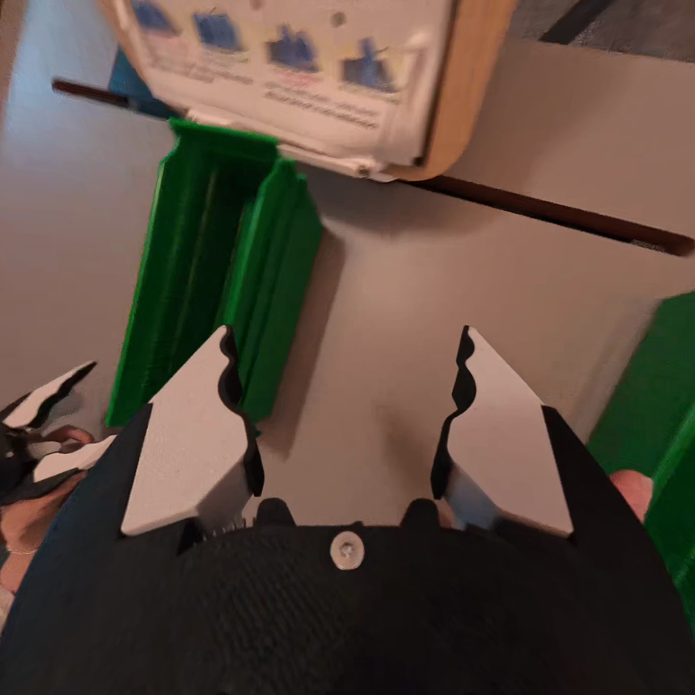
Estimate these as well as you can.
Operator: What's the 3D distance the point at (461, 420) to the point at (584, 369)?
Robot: 0.330m.
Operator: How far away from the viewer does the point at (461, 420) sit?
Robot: 0.079m.
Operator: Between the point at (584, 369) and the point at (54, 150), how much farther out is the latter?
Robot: 0.159m.
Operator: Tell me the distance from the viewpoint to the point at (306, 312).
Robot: 0.389m.
